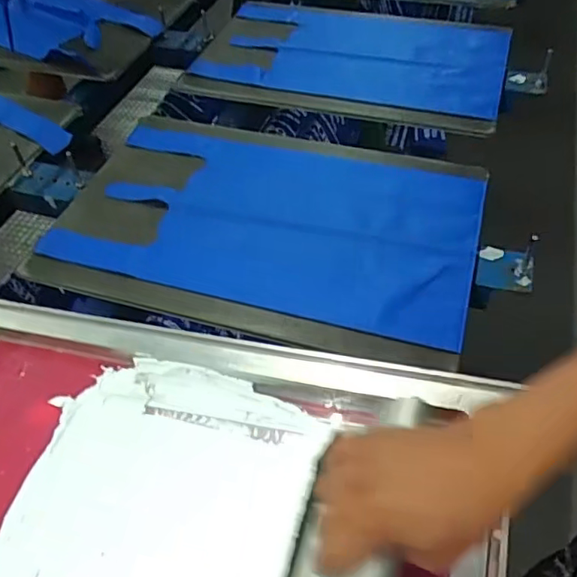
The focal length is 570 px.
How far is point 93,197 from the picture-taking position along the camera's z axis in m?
0.852

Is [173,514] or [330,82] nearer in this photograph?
[173,514]

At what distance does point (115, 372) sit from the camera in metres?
0.620

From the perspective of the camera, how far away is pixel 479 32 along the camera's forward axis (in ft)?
3.787

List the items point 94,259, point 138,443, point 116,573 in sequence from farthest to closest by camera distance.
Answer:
point 94,259, point 138,443, point 116,573

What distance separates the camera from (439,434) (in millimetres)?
356

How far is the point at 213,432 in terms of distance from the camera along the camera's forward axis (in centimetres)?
55.4

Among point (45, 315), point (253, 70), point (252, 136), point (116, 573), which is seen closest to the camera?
point (116, 573)

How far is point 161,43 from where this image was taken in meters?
1.135

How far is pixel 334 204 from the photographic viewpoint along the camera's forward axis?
834mm

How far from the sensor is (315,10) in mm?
1237

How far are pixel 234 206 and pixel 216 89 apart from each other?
0.332 m

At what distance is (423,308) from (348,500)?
40.3cm

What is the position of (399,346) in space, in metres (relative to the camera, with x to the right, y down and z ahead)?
(0.132, 0.070, 0.675)

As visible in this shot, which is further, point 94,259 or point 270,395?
point 94,259

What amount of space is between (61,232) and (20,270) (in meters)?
0.075

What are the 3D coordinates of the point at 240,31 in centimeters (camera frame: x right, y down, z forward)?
(-9.8, -52.9, 116.5)

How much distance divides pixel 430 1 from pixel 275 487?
1.233 metres

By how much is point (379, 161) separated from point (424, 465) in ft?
2.092

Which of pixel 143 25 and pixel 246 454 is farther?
pixel 143 25

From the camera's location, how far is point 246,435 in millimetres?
544

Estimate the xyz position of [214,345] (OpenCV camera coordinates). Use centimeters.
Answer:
(-7.7, 6.0, 59.1)

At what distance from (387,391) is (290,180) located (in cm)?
42.6
